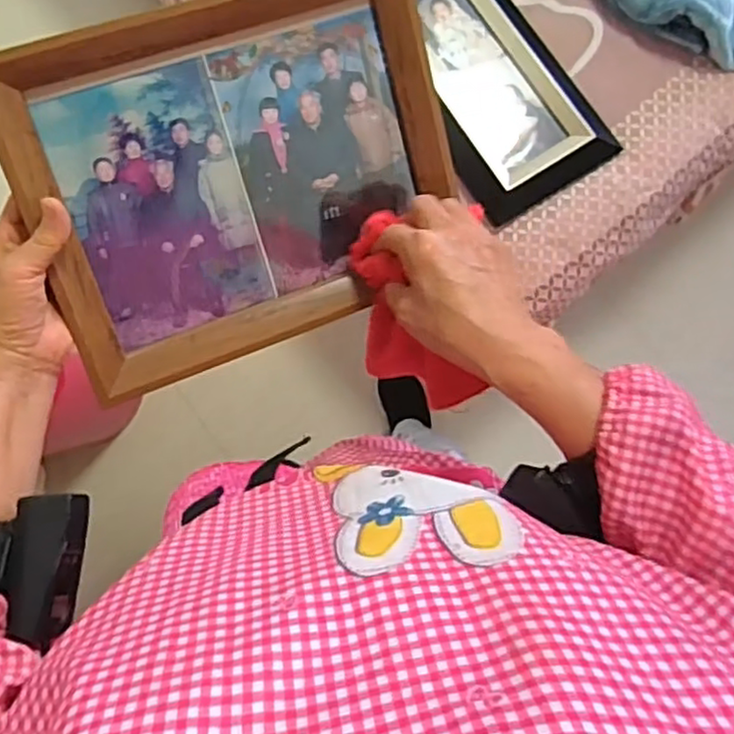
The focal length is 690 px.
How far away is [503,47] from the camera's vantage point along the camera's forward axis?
90.4 centimetres

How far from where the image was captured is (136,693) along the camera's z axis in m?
0.242

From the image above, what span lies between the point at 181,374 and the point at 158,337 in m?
0.031

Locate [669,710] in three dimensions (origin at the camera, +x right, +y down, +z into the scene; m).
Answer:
(0.088, 0.097, 0.236)

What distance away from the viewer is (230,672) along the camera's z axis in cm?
24.7

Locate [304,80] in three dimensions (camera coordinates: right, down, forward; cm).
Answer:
(-4.3, -19.9, 43.8)

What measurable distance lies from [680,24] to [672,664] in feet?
2.981

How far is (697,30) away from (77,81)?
0.821 m

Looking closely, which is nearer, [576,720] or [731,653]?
[576,720]

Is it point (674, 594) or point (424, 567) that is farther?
point (674, 594)

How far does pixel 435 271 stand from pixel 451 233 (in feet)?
0.092

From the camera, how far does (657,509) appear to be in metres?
0.384

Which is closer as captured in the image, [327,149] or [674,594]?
[674,594]

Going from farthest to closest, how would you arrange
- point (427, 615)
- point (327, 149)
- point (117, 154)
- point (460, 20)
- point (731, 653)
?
point (460, 20) > point (327, 149) > point (117, 154) > point (731, 653) > point (427, 615)

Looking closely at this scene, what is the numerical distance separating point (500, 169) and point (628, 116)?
20.0 cm

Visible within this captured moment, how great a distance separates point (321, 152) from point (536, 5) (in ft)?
2.121

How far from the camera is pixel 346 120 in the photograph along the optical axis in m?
0.459

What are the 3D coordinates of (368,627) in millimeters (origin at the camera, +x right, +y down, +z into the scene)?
(-1, 86, 265)

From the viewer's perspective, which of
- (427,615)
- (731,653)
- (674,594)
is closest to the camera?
(427,615)

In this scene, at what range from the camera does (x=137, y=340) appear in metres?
0.467

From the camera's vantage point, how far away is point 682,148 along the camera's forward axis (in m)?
0.926

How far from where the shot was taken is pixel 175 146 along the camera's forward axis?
425 millimetres

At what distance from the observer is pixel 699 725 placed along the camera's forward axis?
0.765ft
